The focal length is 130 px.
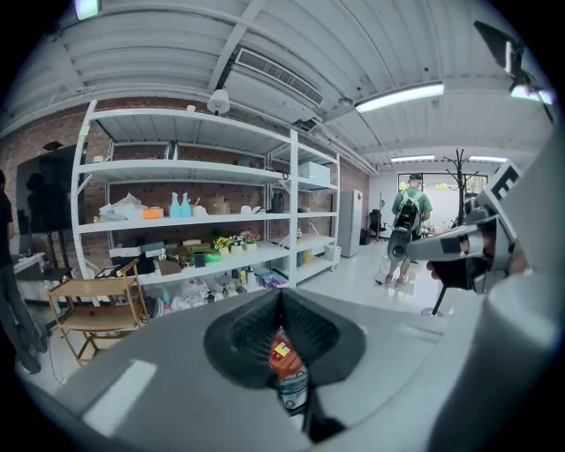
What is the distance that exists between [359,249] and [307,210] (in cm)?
257.6

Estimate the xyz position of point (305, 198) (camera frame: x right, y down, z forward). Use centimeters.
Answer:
(41.7, -55.3, 241.3)

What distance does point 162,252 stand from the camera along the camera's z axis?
78.0cm

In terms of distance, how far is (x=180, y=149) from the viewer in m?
1.16

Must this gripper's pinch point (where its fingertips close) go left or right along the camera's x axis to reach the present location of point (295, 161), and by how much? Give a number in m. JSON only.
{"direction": "right", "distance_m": 0.122}

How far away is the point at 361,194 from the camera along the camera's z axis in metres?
2.76

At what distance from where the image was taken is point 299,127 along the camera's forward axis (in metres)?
2.02

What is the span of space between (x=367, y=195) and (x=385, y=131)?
291.0 cm

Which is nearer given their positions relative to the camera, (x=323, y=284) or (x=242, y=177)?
(x=242, y=177)

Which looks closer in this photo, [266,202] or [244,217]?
[244,217]

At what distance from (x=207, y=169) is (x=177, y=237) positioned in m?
0.88

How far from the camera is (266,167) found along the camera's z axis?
1778 mm

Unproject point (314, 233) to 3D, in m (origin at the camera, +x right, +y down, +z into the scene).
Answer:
(0.603, 0.106, 2.521)

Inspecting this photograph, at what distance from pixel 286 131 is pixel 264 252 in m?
2.04

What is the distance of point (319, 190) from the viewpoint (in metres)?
2.41

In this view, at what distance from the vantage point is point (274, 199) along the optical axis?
1349mm

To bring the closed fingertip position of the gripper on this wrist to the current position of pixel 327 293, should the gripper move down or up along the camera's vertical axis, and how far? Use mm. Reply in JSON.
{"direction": "down", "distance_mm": 792}

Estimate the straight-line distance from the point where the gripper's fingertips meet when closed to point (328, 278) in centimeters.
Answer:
209.3

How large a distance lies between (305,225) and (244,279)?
1.56 m

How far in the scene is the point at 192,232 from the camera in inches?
54.21

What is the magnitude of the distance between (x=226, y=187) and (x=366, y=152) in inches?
147.30

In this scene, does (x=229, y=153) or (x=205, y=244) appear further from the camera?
(x=229, y=153)

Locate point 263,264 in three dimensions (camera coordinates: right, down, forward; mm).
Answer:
(-301, 554, 1970)

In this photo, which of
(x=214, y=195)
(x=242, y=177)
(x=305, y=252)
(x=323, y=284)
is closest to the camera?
(x=242, y=177)

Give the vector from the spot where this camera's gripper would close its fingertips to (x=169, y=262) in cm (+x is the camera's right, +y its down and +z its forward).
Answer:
(-82.3, 19.4, 65.5)

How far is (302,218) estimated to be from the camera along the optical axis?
8.046 feet

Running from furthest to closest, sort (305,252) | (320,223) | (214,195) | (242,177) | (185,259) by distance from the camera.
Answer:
1. (320,223)
2. (305,252)
3. (214,195)
4. (242,177)
5. (185,259)
